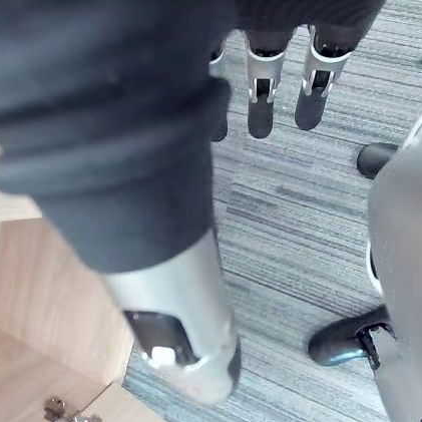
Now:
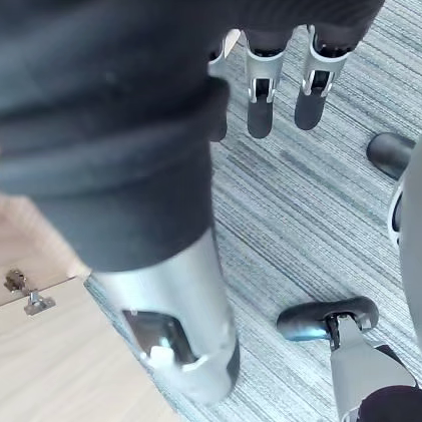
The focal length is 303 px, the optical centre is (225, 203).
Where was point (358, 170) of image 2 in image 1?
[355, 183]
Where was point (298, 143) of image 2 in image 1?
[289, 176]
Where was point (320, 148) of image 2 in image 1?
[312, 174]
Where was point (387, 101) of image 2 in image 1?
[357, 111]
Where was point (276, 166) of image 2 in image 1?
[276, 204]
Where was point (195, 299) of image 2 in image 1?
on the gripper
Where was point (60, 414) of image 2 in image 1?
out of view
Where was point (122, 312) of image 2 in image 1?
on the gripper
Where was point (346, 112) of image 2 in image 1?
[323, 133]
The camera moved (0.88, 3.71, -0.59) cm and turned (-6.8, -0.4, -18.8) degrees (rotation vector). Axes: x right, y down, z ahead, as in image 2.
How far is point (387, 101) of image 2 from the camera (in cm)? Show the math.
In image 1: (357, 111)
Lens distortion: small
With the camera's turn undone = (357, 111) rotated by (6.8, 0.4, 18.8) degrees = (394, 121)
Shift in y = 121 - 101 = 20 px
Pixels from centre = 121 - 203 = -82 px
Depth = (focal length * move down - pixels from centre * move ahead) / shift = (303 * 3.71 - (-82) * (-0.59)) / 20 = (1124.13 - 48.38) / 20 = 1075.75 / 20 = 53.8 cm
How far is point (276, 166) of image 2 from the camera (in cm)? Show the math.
In image 1: (276, 204)
Lens distortion: small
With the camera's turn undone = (276, 204) rotated by (6.8, 0.4, 18.8) degrees = (281, 185)
Shift in y = 185 - 166 = 19 px
Pixels from centre = 185 - 203 = -18 px
Depth = (focal length * move down - pixels from centre * move ahead) / shift = (303 * 3.71 - (-18) * (-0.59)) / 19 = (1124.13 - 10.62) / 19 = 1113.51 / 19 = 58.6 cm
